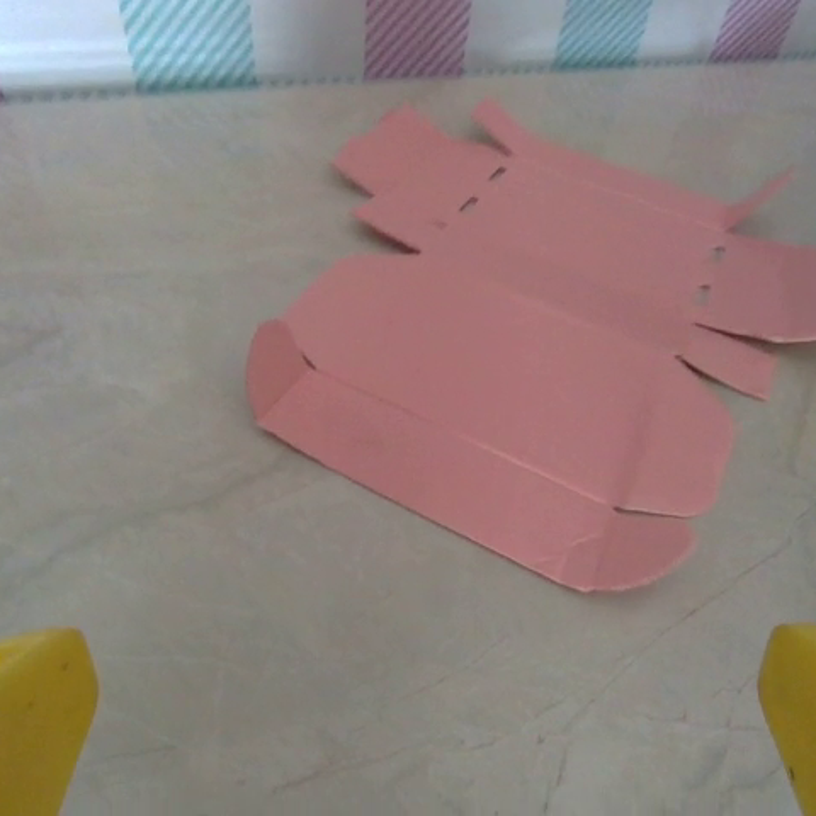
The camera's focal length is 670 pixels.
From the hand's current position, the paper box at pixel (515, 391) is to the right.
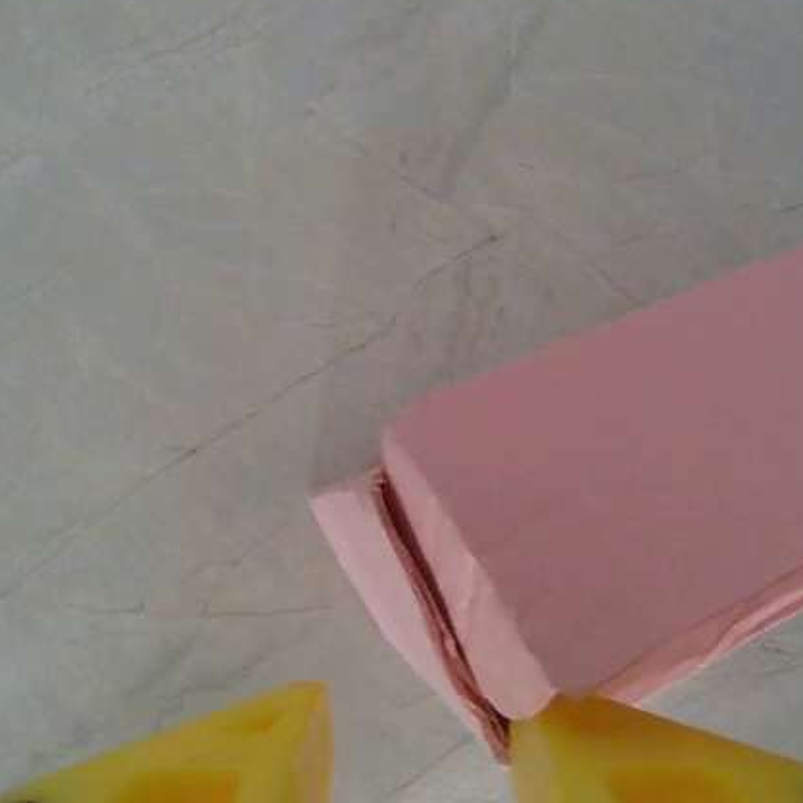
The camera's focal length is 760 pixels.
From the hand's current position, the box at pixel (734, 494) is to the right.
